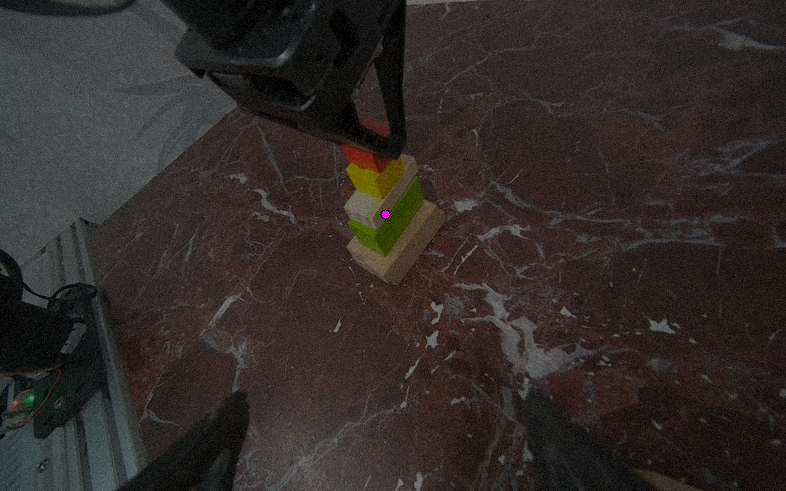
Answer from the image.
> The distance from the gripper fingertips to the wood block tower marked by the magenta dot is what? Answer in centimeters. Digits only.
13.4
